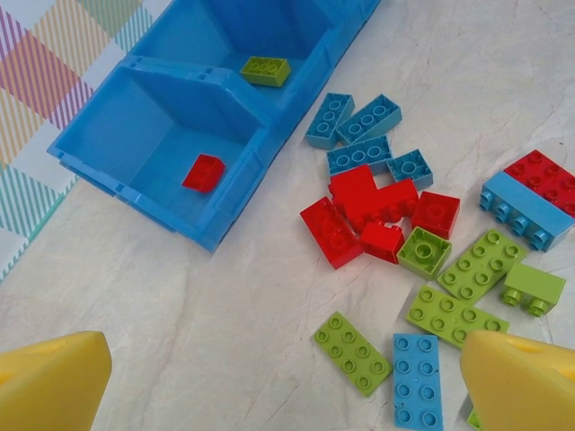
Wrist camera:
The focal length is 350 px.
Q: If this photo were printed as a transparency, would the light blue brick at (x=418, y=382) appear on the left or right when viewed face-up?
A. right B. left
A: A
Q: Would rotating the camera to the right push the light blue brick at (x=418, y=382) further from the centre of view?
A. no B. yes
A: A
